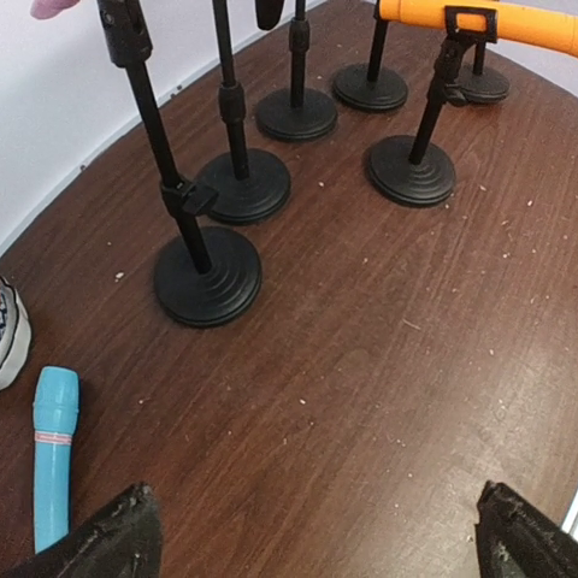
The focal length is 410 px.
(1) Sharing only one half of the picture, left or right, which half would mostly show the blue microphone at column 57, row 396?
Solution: Left.
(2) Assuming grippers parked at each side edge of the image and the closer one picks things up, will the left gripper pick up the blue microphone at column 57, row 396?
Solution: Yes.
